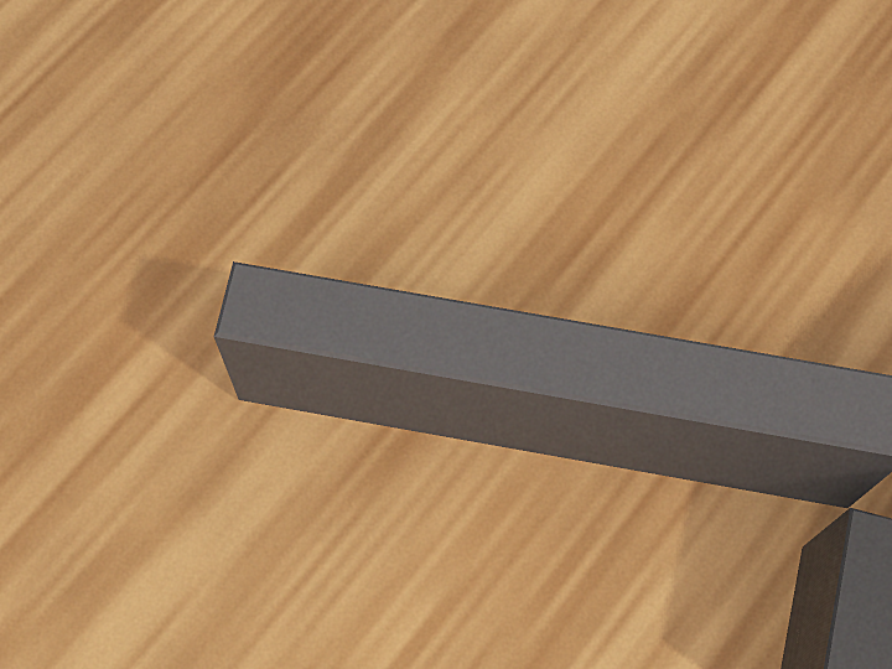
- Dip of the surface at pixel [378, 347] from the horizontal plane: 0 deg
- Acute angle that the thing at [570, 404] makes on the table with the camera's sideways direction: 10 deg
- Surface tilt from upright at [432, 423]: 0 deg
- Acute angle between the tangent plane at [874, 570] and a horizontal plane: 0 deg
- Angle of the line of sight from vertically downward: 21 deg
